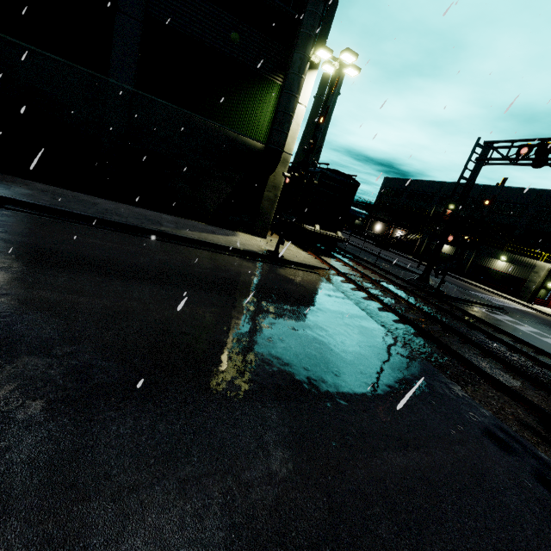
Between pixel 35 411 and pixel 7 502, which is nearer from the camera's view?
pixel 7 502

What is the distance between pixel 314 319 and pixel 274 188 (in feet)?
33.7

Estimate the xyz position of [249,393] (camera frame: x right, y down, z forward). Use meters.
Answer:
(-0.39, 1.77, 4.12)

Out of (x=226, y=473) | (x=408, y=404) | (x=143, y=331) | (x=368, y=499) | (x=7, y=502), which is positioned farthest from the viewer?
(x=408, y=404)

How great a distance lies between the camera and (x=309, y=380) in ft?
16.1

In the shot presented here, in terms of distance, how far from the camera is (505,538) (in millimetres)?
3191

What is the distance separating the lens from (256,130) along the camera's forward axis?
14.5 m

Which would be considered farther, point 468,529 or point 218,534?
point 468,529

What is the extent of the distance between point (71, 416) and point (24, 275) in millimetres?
3760

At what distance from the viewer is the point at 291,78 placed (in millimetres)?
12891

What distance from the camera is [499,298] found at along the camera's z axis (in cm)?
3008

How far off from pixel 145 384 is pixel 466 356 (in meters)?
8.91

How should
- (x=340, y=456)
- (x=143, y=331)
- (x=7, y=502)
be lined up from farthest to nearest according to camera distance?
(x=143, y=331), (x=340, y=456), (x=7, y=502)

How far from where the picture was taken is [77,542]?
81.4 inches

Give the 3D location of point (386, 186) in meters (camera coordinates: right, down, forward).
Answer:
(26.76, -21.39, 66.12)

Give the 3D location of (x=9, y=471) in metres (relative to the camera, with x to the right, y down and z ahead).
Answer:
(-2.26, 1.67, 2.35)

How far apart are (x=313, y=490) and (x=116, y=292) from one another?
5.03 meters

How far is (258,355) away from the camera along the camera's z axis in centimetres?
515

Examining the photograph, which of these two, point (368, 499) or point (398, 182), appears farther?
point (398, 182)

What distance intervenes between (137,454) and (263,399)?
1.78 m

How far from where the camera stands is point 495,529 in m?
3.27

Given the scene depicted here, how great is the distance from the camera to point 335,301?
9.91 metres

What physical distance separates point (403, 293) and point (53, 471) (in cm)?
1476
